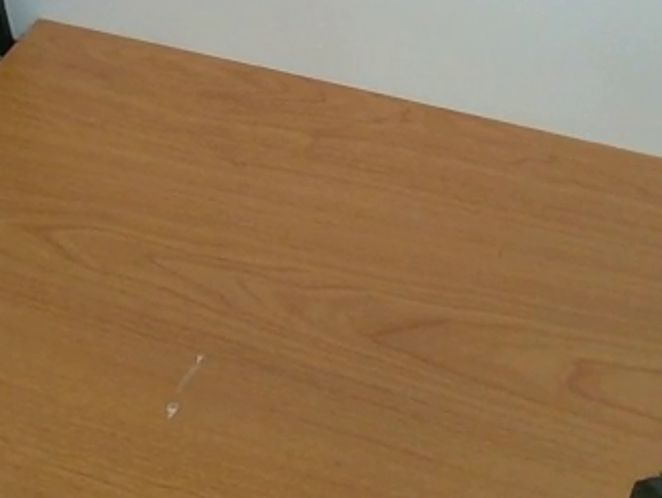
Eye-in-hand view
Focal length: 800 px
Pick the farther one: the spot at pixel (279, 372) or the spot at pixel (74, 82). the spot at pixel (74, 82)
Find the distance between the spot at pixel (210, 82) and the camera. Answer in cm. roughly 56.4 cm
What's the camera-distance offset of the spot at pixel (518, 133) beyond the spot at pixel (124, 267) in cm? roughly 11.4 cm
